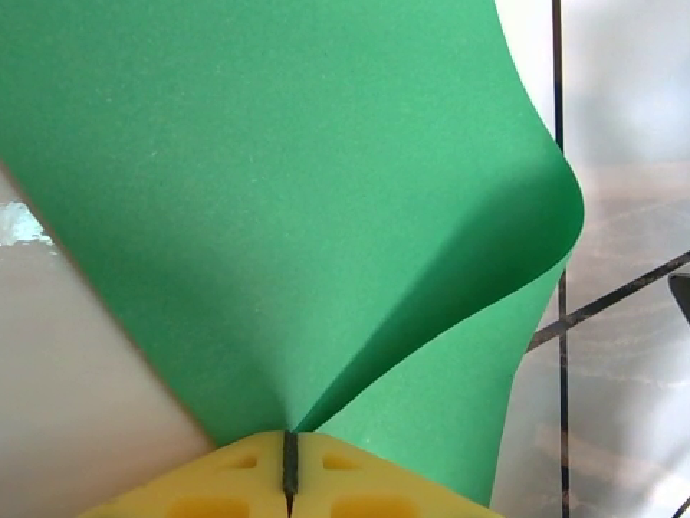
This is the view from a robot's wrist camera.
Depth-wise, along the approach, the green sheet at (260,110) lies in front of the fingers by 18 millimeters.
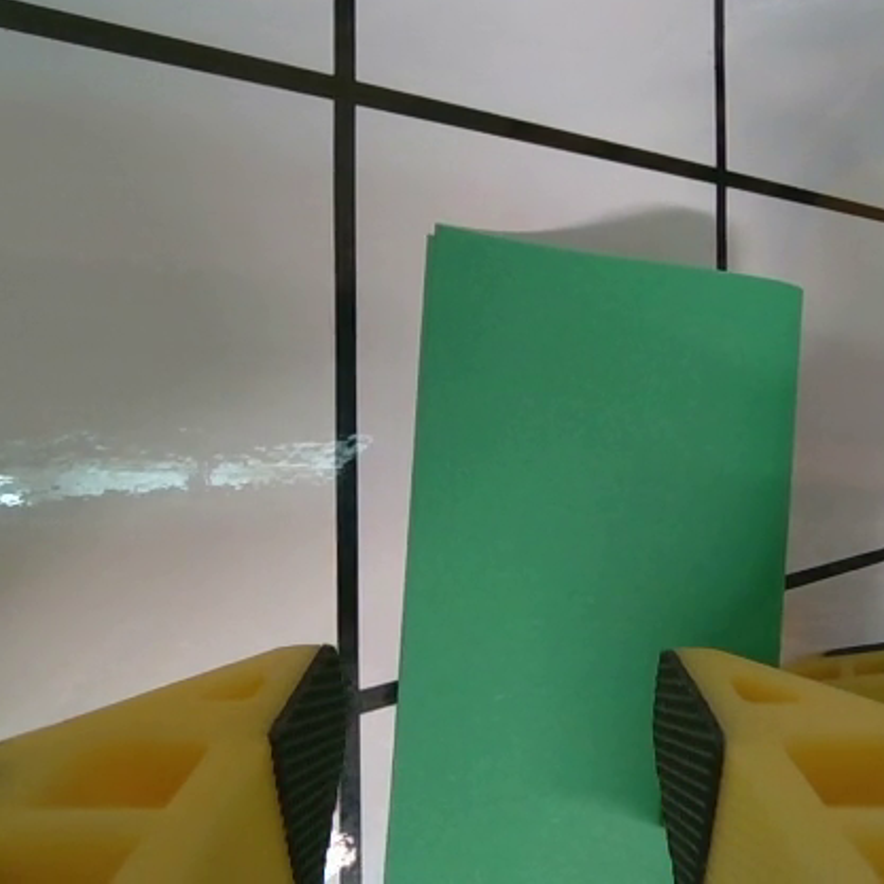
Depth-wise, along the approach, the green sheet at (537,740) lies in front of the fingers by 42 millimeters.
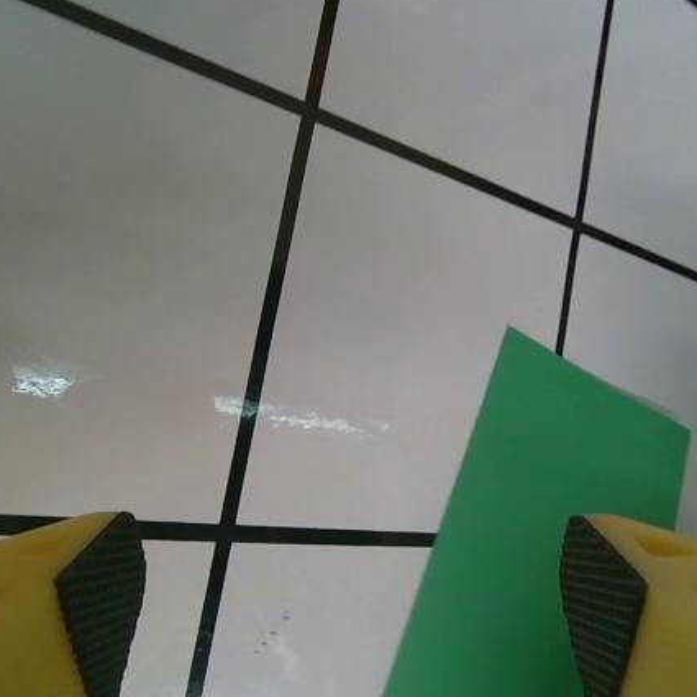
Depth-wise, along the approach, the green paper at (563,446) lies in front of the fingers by 95 millimeters.
